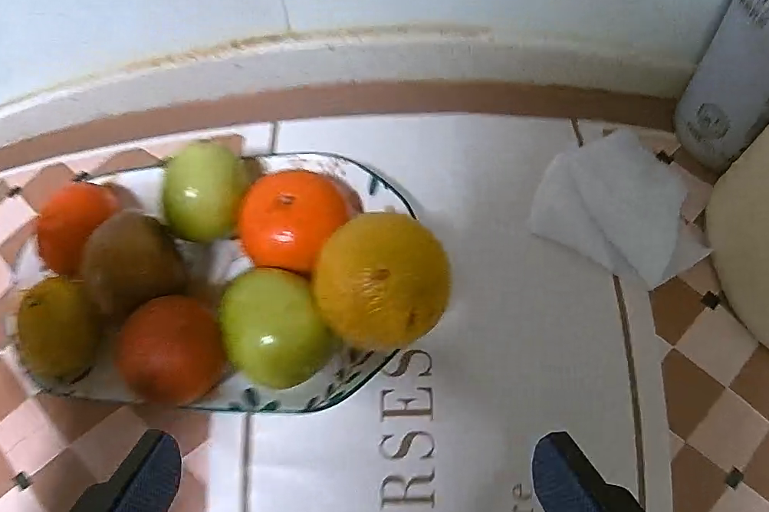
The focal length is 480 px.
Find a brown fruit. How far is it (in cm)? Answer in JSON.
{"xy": [129, 257], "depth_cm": 22.8}
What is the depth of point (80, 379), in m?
0.254
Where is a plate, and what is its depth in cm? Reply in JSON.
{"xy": [215, 264], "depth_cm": 28.7}
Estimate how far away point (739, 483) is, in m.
0.213
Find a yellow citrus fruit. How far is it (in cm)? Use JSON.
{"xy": [381, 284], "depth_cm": 19.0}
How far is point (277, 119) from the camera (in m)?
0.336
